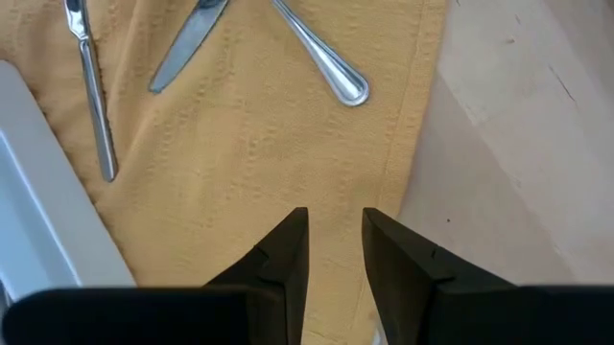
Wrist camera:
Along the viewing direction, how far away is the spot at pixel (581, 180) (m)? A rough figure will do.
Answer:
0.18
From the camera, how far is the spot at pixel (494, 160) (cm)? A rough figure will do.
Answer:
19
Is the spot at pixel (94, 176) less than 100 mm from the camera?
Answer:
No.
